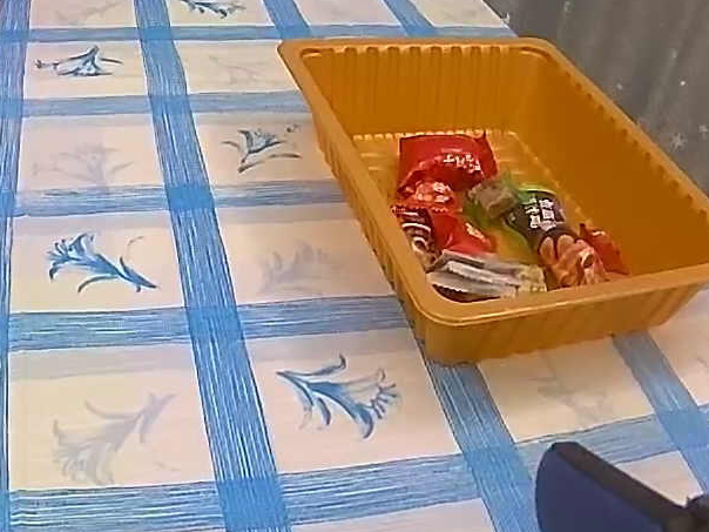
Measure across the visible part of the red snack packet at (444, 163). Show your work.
Physical size ~ 6.2 cm
Endpoints: (399, 163), (495, 163)
Size in pixels = 495 - 399 = 96 px
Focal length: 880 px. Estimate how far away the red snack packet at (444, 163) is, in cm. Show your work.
Depth = focal length * physical size / size in pixels = 880 * 6.2 / 96 = 56.8 cm
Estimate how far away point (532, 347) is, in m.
0.441
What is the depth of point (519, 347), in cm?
43.8
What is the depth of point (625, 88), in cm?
132.0
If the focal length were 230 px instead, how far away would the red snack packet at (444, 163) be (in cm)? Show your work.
Depth = focal length * physical size / size in pixels = 230 * 6.2 / 96 = 14.9 cm
